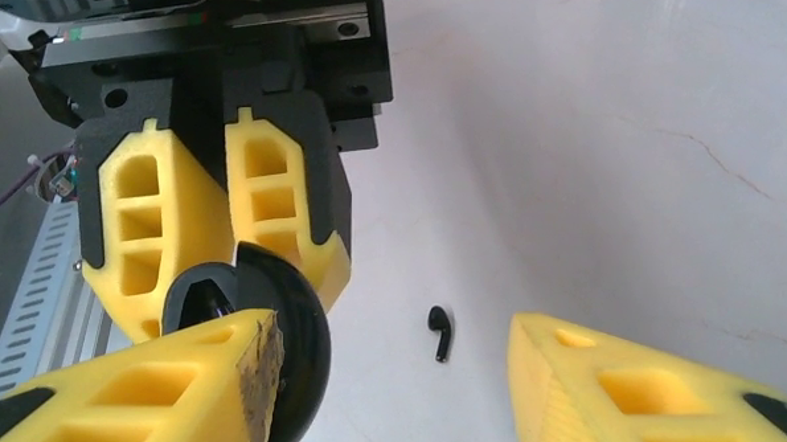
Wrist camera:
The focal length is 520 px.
Compared with the jaws, is the small black earbud at [437, 320] on the left or the right? Use a full sentence.
Horizontally, the small black earbud at [437, 320] is offset from the gripper to the right.
Would the hand remain short of the small black earbud at [437, 320] following a 20 centimetres forward move along its axis? (Y/N)
N
